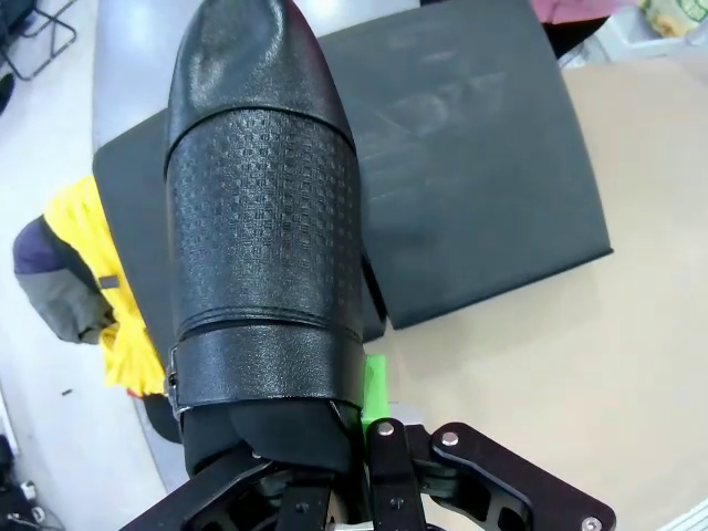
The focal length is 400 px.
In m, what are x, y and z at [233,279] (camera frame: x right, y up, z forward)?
(-0.032, -0.002, 0.103)

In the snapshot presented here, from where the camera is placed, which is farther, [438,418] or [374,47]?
[438,418]

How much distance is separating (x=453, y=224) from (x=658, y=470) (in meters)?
0.407

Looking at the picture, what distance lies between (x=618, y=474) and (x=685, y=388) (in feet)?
0.423

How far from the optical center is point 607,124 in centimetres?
37.4

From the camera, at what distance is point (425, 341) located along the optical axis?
0.391 metres

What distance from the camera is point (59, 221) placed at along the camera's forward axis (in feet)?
2.049

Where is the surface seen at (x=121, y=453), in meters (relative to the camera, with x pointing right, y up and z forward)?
(-1.051, -0.811, 1.454)

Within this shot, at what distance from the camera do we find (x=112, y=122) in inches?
58.69

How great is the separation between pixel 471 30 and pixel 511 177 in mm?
130

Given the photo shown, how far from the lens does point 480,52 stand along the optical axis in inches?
11.35

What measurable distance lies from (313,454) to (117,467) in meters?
1.933

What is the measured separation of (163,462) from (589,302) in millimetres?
1689

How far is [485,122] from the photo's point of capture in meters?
0.301

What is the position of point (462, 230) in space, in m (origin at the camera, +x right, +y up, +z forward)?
(0.087, 0.033, 0.320)

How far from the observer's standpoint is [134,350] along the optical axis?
2.583 feet

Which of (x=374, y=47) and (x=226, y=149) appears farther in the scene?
(x=374, y=47)

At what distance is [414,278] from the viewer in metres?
0.329

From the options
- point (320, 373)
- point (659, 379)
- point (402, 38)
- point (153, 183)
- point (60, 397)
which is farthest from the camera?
point (60, 397)

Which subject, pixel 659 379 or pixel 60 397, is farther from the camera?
pixel 60 397

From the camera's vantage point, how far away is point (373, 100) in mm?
302

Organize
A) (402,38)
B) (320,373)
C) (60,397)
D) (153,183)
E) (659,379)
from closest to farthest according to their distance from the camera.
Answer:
(320,373) < (402,38) < (153,183) < (659,379) < (60,397)

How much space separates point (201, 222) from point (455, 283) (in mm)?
256
